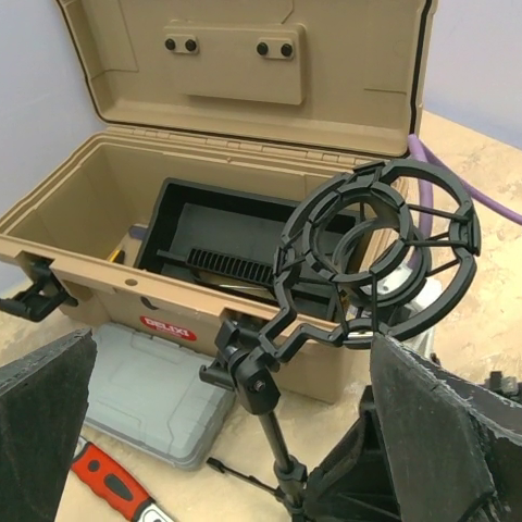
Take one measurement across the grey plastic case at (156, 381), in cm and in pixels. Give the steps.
Real size ≈ 12.1 cm
Endpoints: (128, 443), (175, 343)
Size in pixels = sqrt((175 - 128)^2 + (443 - 343)^2) = 110 px
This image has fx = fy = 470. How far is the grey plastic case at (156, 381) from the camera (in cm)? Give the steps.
Distance from the camera = focal length * real size / size in pixels = 470 * 12.1 / 110 = 51.7 cm
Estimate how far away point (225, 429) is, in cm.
52.8
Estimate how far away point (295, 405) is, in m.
0.54
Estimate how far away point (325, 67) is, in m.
0.53
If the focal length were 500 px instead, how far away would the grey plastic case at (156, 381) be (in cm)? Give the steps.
Distance from the camera = focal length * real size / size in pixels = 500 * 12.1 / 110 = 55.0 cm
